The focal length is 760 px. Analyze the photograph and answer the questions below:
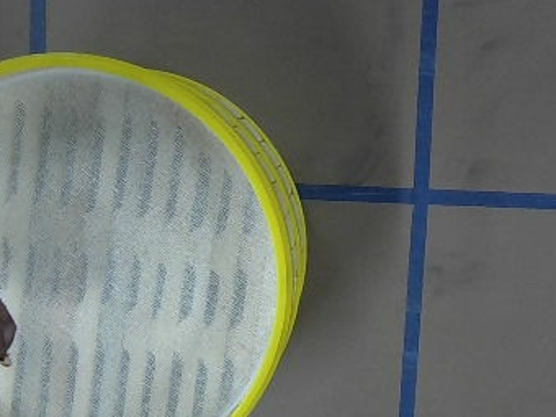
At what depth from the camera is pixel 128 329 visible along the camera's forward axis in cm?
40.8

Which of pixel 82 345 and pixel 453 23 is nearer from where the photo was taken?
pixel 82 345

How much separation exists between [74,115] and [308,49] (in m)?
0.15

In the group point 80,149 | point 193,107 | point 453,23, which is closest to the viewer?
point 193,107

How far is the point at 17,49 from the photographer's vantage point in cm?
48.5

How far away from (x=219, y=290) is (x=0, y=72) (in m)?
0.15

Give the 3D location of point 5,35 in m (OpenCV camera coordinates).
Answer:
(-0.169, -0.108, 0.485)

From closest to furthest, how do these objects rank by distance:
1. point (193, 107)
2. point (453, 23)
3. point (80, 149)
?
point (193, 107) < point (80, 149) < point (453, 23)

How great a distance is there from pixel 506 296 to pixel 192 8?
0.27m

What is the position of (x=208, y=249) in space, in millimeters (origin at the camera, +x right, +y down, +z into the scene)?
(-36, 21, 400)

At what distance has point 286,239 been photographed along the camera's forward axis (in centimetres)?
36.2

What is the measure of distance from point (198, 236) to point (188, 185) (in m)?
0.03

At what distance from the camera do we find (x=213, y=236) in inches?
15.72

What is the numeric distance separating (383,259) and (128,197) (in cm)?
16.9

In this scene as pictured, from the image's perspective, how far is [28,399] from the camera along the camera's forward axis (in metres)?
0.42

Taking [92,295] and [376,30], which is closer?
[92,295]

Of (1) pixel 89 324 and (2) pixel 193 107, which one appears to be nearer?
(2) pixel 193 107

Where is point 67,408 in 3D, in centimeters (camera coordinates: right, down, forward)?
(-11.3, 10.7, 41.6)

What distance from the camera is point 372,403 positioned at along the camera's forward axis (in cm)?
49.0

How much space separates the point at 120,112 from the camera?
395 millimetres

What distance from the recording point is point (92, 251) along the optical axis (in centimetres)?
40.6

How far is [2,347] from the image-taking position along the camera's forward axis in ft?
1.05

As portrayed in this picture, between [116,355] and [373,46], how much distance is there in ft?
0.78
